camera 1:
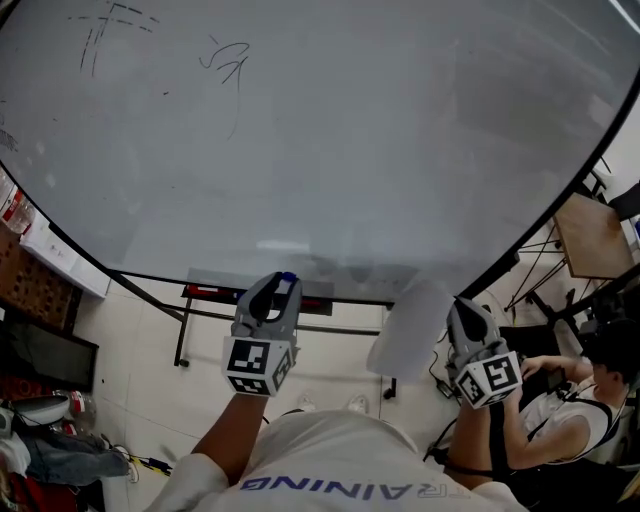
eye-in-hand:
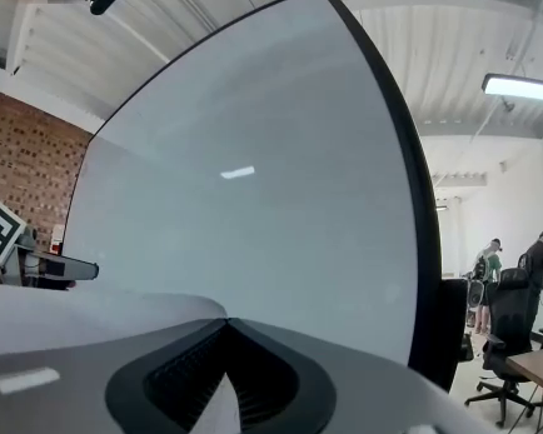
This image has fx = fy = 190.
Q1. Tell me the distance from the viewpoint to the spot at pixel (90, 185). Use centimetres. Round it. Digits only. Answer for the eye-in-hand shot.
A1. 49

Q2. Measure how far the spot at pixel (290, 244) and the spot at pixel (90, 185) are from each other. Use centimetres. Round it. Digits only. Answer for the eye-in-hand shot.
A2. 76

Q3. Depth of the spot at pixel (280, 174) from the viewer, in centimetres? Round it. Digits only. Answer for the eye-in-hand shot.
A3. 20

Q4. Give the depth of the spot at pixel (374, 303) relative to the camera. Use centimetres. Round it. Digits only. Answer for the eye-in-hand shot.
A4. 14

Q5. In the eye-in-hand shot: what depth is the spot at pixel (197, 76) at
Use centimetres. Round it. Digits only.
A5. 34

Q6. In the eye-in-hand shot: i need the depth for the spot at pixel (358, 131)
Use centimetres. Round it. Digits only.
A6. 18

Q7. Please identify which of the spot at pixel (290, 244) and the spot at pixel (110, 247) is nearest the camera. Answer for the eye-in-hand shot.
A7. spot at pixel (290, 244)

